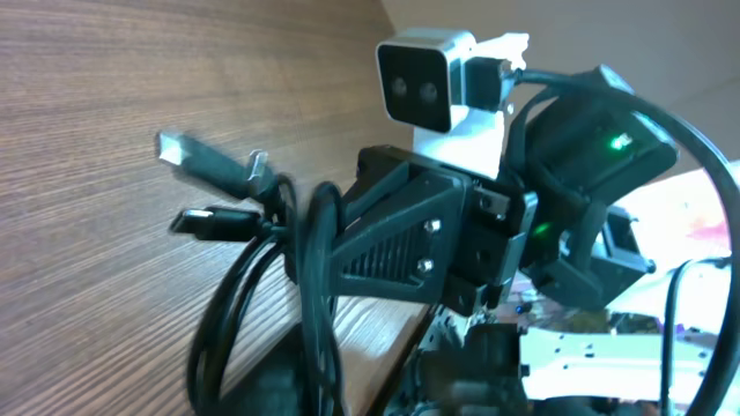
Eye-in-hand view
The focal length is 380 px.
[request] Depth estimate for the point at (61, 201), please. Report lengths in cm. Tell me briefly.
[reply] Around 27.1 centimetres.
[request] What's the range from the camera to the point at (228, 186) in cm? Answer in a sentence.
[reply] I'd say 11.9 centimetres.
[request] Need the farther of the point at (532, 151) and the point at (268, 155) from the camera. Answer in a sentence.
[reply] It would be the point at (268, 155).
[request] Relative to the camera, is the point at (207, 269) farther off than the point at (508, 364)?
[reply] nope
[request] From where this photo was taken, how far away is the point at (598, 87) in cm? Tell me briefly.
[reply] Approximately 19.4 centimetres.
